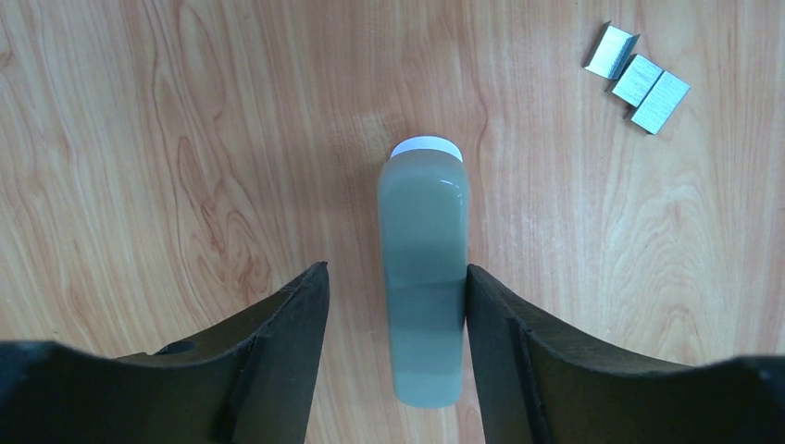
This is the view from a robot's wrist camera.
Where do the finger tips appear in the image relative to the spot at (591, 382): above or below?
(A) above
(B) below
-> (A) above
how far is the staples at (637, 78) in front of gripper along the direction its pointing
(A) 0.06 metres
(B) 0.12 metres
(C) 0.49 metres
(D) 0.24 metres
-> (A) 0.06 metres
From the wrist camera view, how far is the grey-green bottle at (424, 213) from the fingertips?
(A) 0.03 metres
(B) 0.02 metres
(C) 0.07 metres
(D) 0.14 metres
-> (A) 0.03 metres
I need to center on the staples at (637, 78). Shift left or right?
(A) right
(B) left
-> (A) right
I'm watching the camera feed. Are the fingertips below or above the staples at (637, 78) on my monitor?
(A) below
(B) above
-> (A) below
